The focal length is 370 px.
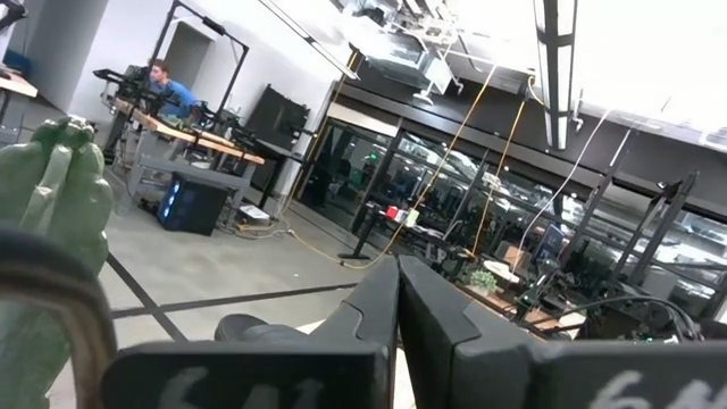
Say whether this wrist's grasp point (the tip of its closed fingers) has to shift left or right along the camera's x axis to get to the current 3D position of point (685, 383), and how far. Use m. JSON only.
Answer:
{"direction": "right", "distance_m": 0.021}

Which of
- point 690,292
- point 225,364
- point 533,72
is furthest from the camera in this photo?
point 533,72

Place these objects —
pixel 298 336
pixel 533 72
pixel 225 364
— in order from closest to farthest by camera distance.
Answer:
pixel 225 364 → pixel 298 336 → pixel 533 72

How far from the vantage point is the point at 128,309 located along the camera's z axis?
200.9cm

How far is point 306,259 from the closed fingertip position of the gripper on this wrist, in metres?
4.334

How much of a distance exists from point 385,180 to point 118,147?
332.4 cm

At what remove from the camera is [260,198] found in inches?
206.51

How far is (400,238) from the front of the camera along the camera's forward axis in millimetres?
5221

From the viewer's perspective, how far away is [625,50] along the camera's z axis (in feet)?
10.675

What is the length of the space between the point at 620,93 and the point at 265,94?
406.0 centimetres

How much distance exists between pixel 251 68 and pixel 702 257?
5.690m

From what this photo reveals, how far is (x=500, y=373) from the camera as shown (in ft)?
0.142

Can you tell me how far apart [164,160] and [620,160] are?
16.196 ft

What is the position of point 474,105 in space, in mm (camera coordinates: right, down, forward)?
(1526, -1449, 5167)

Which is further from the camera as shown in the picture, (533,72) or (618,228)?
(533,72)

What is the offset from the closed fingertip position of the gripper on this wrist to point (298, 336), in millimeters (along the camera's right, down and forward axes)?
(-88, 129, 314)

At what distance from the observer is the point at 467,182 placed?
497.2cm

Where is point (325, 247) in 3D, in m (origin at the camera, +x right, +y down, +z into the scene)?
(-0.564, 0.546, 5.156)

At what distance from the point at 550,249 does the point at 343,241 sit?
9.501 ft

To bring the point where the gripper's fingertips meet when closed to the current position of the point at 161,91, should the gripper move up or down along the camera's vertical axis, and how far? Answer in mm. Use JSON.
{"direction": "up", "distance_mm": 1111}

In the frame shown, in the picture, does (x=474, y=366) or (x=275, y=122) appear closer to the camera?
(x=474, y=366)

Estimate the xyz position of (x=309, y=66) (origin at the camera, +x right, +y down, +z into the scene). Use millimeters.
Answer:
(-805, -2025, 5253)

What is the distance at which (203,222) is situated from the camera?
11.571ft

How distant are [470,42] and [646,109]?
6.892 feet

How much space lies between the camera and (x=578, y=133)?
451.3cm

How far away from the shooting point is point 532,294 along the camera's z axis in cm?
220.1
